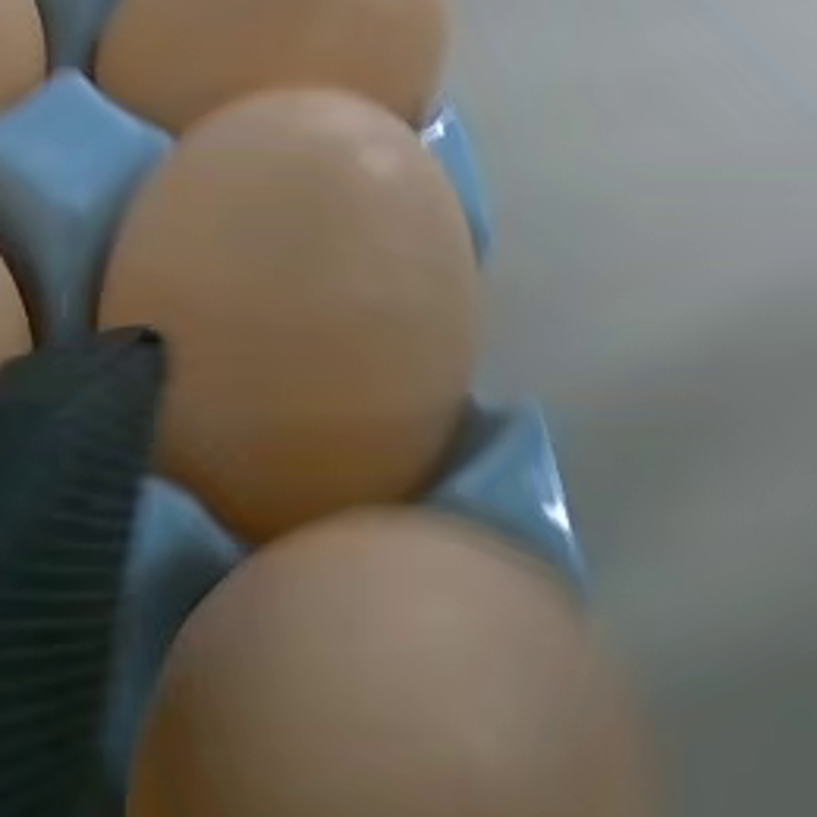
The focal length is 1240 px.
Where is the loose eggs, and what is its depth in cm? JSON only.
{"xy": [271, 1], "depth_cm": 14.1}
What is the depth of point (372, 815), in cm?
8.3
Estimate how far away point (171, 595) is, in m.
0.105
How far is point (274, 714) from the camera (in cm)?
8.7
